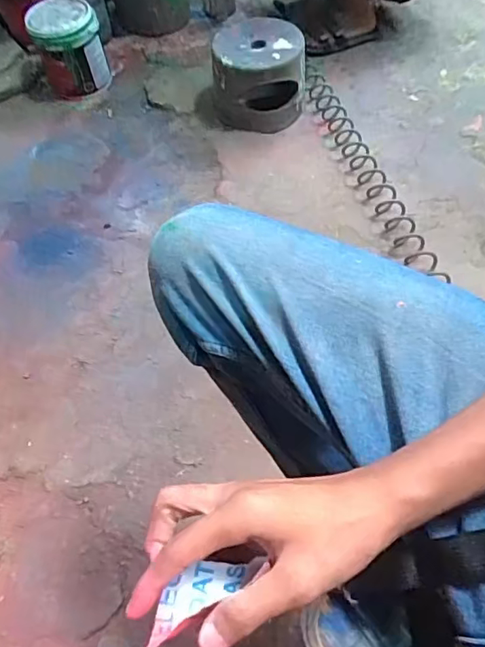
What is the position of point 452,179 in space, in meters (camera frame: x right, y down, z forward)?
(0.512, -0.352, 1.298)

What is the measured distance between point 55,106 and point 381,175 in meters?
0.96

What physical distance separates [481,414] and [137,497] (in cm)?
76.1

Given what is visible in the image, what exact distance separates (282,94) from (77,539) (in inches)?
44.58

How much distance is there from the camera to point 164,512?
31.1 centimetres

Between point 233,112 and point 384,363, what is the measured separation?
4.044 ft

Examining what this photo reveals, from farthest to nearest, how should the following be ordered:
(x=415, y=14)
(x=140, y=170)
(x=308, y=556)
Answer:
(x=415, y=14), (x=140, y=170), (x=308, y=556)

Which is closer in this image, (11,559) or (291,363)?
(291,363)

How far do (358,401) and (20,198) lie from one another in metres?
1.26

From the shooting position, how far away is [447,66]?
1.55 meters

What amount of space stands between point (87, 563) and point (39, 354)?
1.386 feet

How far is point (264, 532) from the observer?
273mm

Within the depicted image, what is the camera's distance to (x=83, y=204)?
4.396 feet

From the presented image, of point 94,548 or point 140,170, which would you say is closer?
point 94,548

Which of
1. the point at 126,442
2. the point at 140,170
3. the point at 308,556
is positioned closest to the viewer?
the point at 308,556

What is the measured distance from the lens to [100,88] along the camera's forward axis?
5.217 feet

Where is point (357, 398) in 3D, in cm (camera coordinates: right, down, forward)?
(7.7, 5.0, 36.1)

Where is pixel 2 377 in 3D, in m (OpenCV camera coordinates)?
(-0.486, 0.109, 1.081)

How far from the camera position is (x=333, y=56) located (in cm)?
161.0

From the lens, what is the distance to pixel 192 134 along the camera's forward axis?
1462mm

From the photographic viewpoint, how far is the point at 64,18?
147.3 cm

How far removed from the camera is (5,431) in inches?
40.44

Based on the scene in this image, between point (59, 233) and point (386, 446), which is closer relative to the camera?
point (386, 446)
